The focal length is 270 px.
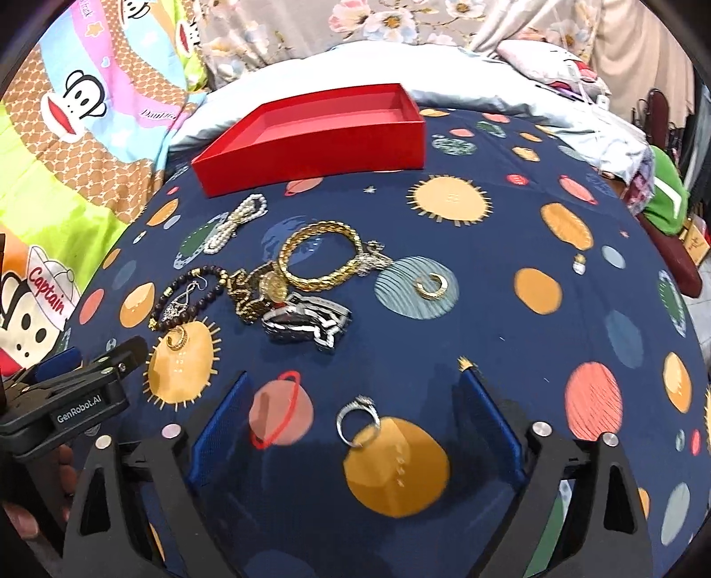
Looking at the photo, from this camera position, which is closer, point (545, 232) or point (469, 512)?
point (469, 512)

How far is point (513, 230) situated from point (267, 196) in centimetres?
22.3

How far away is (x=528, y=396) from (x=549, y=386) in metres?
0.015

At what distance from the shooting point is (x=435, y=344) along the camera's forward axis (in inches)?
5.51

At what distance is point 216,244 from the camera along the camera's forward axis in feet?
0.686

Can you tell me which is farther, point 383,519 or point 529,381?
point 529,381

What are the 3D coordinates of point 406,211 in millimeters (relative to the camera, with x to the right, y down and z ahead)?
(39, -69, 205)

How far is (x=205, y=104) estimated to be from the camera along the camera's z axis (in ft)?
1.948

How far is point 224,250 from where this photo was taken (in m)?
0.211

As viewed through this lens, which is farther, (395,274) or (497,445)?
(395,274)

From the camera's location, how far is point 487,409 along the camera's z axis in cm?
8.3

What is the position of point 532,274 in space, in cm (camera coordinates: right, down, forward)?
(11.7, -1.6, 15.7)

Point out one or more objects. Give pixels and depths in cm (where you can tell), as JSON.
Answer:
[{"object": "red box", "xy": [311, 137], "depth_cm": 21.6}, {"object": "braided bangle", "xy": [320, 258]}, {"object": "navy bedsheet", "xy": [489, 276], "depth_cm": 16.1}, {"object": "silver ring", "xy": [357, 420]}]

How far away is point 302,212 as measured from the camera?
0.728 feet

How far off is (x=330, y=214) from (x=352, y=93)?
0.301 m

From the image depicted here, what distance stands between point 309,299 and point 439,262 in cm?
8.5

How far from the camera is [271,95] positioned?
45.0 centimetres

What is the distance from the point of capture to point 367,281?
0.171 metres
